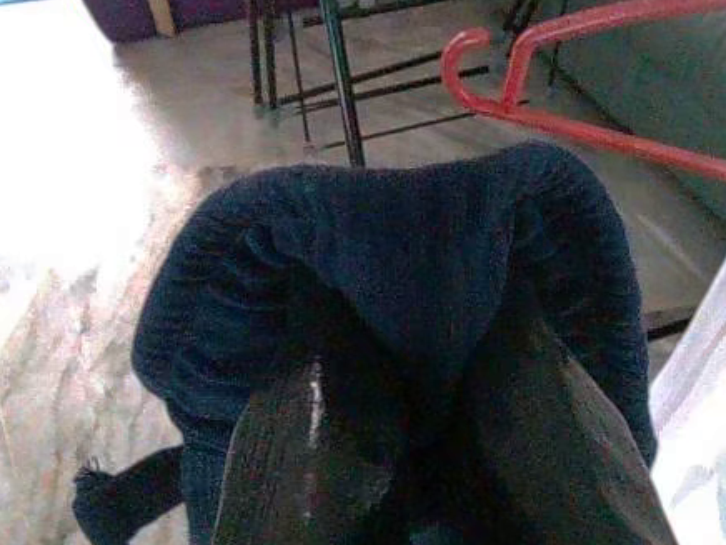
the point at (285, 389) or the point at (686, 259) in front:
point at (285, 389)
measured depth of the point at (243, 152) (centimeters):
126
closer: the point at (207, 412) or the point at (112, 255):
point at (207, 412)
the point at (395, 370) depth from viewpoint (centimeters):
7
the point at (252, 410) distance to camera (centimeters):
6
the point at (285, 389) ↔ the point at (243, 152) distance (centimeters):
124
